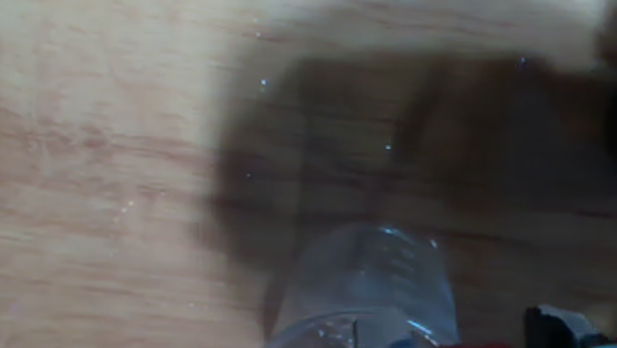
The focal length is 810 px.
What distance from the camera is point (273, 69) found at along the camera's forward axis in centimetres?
30.6

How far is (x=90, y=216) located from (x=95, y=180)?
16 mm

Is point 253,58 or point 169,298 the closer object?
point 253,58

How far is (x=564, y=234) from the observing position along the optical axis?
12.40 inches

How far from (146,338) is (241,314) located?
0.042 metres

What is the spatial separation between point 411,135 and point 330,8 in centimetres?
5.7

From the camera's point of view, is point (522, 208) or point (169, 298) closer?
point (522, 208)

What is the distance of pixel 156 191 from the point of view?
325 mm

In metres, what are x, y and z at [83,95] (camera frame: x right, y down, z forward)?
(-0.087, -0.030, 0.316)

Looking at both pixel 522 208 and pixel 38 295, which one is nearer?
pixel 522 208

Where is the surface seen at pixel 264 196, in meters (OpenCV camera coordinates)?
(-0.017, 0.009, 0.321)

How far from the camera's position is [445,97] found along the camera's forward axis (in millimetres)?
303

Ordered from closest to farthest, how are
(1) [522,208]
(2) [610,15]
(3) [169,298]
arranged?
(2) [610,15] < (1) [522,208] < (3) [169,298]

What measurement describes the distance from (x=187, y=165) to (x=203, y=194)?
0.043ft

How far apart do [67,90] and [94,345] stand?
0.109m

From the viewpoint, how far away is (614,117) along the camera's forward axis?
293mm

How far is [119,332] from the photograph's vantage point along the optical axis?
1.130ft

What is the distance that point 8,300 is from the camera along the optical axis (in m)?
0.345

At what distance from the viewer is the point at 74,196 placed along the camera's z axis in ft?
1.077

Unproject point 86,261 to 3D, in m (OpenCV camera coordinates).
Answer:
(-0.091, 0.036, 0.336)

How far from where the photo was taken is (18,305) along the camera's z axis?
34.5cm

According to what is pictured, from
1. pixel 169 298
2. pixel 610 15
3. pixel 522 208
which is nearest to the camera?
pixel 610 15

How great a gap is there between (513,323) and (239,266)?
11.3cm
